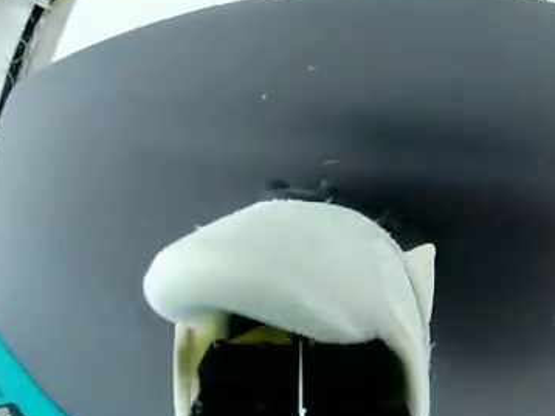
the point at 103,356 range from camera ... 22.5 cm
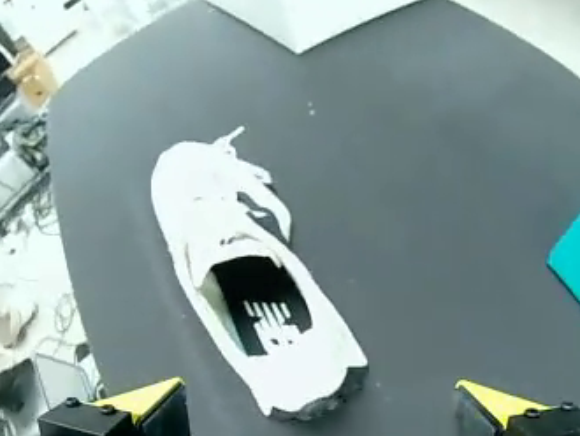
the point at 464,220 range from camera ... 31.7 cm
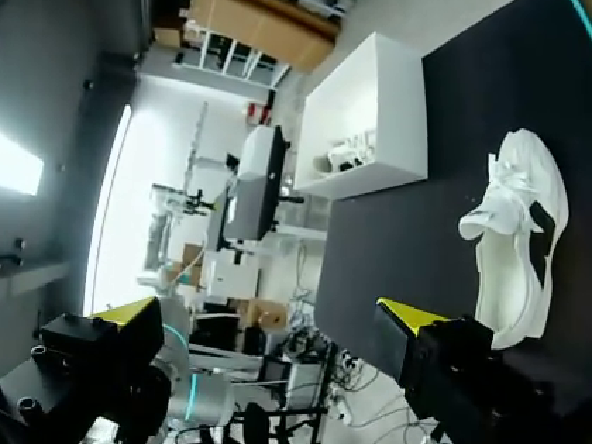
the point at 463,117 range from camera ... 47.4 cm
